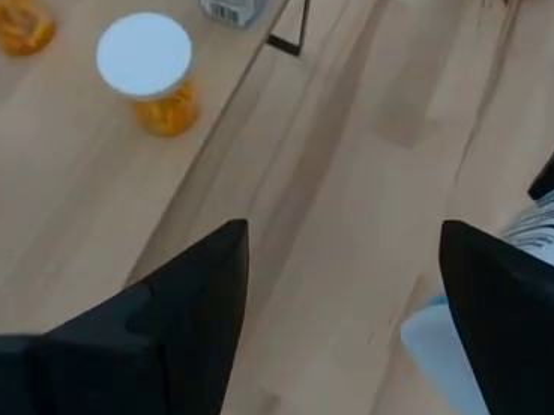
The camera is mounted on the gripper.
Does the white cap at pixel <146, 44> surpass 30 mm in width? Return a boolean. true
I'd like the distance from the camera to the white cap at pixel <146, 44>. approx. 234 mm
